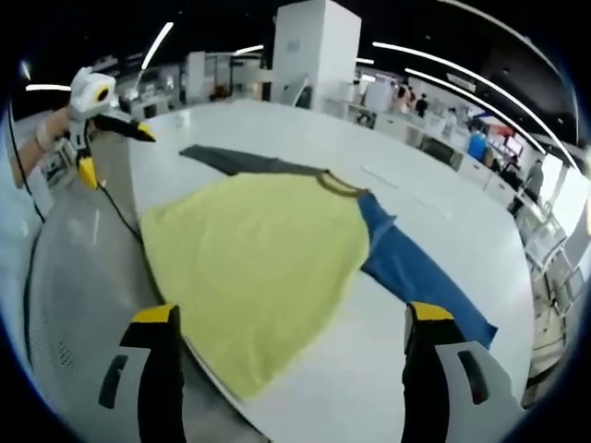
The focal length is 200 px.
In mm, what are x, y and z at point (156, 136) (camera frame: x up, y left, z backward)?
(432, 680, -741)

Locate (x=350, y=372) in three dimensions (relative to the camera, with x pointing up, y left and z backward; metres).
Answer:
(-0.166, -0.065, -0.163)

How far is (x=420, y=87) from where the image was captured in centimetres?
482.4

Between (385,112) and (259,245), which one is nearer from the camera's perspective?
(259,245)

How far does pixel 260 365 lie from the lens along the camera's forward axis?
0.541 ft

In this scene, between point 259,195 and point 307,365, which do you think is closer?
point 307,365

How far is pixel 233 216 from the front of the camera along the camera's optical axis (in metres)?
0.34

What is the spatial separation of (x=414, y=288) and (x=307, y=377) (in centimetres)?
20.3

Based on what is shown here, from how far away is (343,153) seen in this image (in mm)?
629

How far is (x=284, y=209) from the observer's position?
36.5 cm

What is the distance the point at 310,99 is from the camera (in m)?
2.52

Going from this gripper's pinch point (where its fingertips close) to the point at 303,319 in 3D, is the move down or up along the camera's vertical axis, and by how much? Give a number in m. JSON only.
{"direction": "down", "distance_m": 0.060}

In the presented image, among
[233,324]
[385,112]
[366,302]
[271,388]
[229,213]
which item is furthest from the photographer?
[385,112]

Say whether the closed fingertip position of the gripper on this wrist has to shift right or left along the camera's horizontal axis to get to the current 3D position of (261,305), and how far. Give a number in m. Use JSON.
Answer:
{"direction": "left", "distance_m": 0.048}

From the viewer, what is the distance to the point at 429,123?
5.325ft

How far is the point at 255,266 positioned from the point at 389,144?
886 mm

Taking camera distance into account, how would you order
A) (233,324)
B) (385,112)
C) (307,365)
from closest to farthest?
(307,365)
(233,324)
(385,112)

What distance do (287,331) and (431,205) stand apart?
492 mm

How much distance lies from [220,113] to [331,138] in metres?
0.77

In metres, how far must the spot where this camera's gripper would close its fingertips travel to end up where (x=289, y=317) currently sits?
0.10

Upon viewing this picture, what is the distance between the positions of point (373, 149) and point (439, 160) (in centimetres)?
270.3

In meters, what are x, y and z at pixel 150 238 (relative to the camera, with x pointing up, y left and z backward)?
(-0.029, 0.245, -0.277)

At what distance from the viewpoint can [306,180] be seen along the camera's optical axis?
1.479ft

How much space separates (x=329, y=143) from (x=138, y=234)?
676 mm

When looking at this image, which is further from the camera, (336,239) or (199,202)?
(199,202)

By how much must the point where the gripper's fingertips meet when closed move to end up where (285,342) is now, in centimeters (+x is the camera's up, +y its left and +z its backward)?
(-7.8, 1.8, -6.0)

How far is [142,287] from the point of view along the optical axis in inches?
8.51
